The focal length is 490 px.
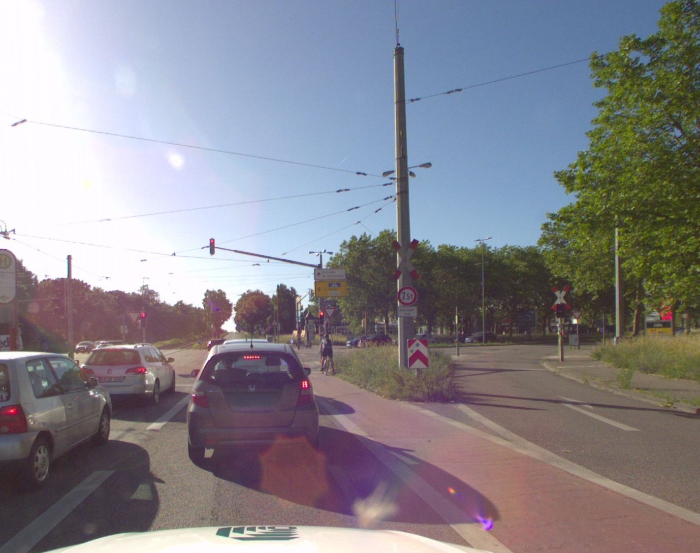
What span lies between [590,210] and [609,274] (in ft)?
62.8

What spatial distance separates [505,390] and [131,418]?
35.0ft

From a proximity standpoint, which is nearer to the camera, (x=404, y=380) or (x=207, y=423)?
(x=207, y=423)

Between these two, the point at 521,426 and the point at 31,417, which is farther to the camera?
the point at 521,426

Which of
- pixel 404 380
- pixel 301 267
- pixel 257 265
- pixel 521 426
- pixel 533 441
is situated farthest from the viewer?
pixel 301 267

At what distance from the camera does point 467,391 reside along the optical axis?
14.8 meters

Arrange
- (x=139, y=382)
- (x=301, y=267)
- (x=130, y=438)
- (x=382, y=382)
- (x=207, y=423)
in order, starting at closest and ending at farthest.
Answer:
(x=207, y=423) → (x=130, y=438) → (x=139, y=382) → (x=382, y=382) → (x=301, y=267)

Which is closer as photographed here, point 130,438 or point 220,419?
point 220,419

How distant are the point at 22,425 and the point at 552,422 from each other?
8.67 m

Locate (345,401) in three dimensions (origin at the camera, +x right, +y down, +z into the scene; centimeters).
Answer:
(-18, 304, 1210)

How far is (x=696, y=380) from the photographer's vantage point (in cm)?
1619

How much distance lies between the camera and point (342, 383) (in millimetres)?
17067

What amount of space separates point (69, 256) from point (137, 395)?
5.63 m

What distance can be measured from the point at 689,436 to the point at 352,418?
5.14m

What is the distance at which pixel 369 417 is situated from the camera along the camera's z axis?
9.64 meters

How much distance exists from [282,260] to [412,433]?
22118 millimetres

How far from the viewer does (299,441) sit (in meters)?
5.73

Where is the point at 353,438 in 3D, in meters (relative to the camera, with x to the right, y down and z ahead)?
(0.01, 2.47, 7.54)

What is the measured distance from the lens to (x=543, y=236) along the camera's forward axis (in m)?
54.4

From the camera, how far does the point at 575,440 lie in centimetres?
794

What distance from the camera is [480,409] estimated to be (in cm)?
1113

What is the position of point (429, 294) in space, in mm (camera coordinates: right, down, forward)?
(11094, 2922, 78699)

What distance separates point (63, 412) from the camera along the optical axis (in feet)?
16.4
